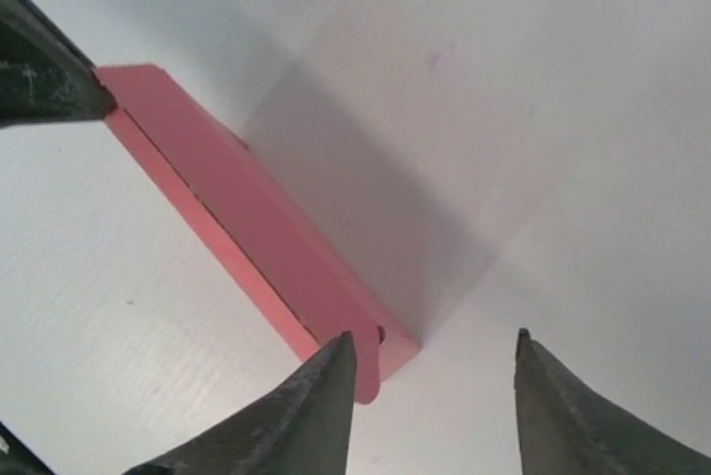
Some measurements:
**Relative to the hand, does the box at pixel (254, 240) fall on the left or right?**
left

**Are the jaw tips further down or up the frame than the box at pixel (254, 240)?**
down

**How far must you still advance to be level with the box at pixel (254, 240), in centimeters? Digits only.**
5.8

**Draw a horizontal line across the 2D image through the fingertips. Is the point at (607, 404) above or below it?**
below

